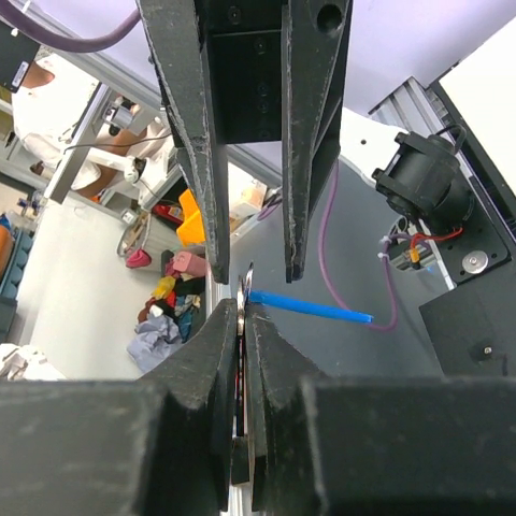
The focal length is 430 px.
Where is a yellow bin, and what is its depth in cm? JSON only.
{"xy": [190, 231], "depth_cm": 103.3}
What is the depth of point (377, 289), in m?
0.603
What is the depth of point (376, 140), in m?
0.471
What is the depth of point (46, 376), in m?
1.038
